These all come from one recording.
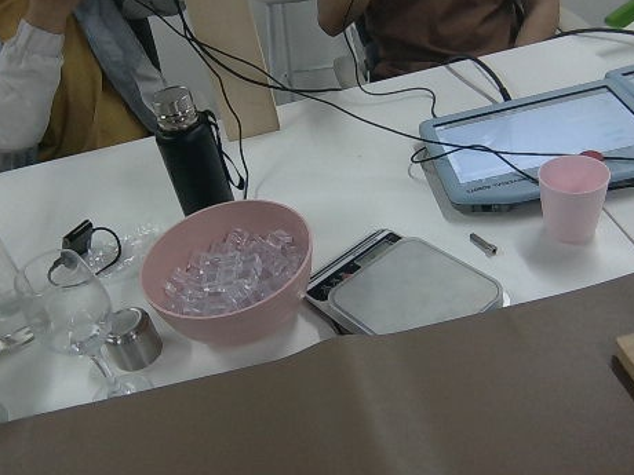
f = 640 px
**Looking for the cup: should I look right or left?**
right

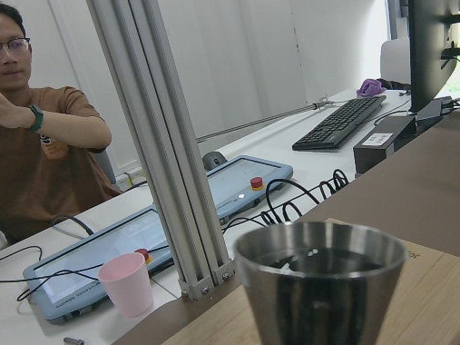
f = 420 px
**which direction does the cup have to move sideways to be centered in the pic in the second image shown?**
right

